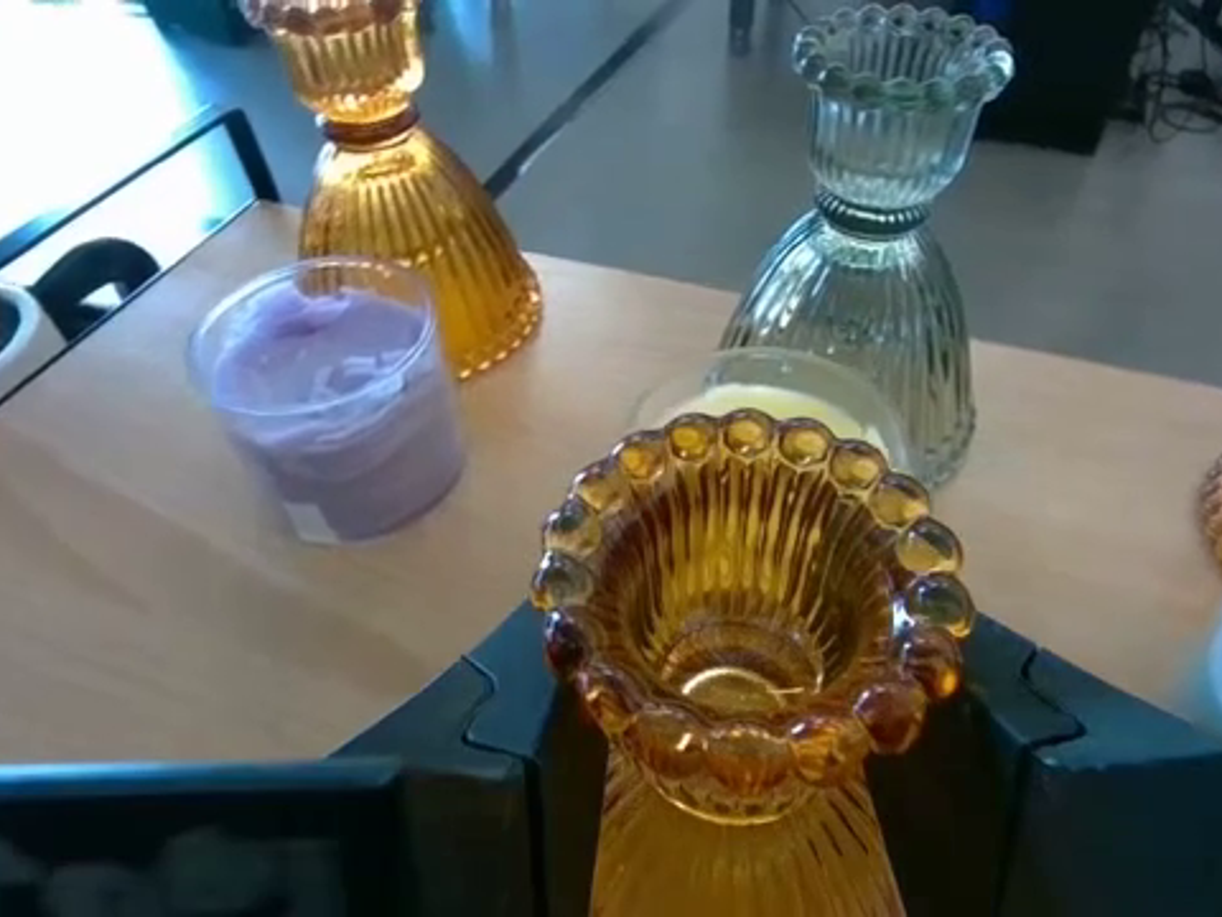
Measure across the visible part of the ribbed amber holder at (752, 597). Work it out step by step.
Physical size: about 3.6 cm
Opposite edges: (554, 664), (959, 660)
Size in the image = sqrt((959 - 554)^2 + (664 - 660)^2) = 405 px
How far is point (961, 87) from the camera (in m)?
0.137
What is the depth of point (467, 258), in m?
0.213
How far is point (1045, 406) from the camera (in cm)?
20.7
